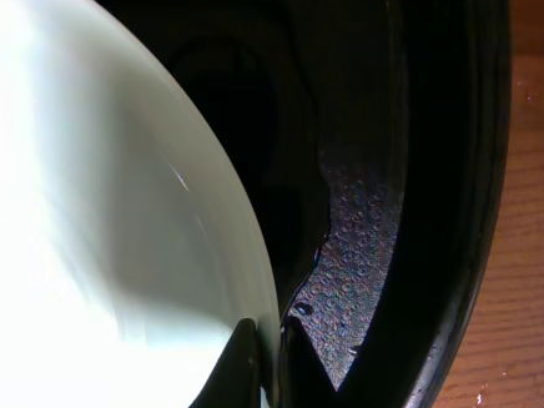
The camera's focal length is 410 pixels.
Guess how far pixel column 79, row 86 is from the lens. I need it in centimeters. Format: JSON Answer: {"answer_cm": 9.0}
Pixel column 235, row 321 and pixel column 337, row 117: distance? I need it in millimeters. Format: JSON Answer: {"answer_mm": 61}
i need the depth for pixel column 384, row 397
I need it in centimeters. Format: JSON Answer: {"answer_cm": 12.1}
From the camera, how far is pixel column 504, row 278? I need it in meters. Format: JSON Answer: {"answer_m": 0.134}
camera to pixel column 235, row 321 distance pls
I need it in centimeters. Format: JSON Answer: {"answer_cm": 10.3}
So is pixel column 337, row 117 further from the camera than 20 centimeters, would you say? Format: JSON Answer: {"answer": false}
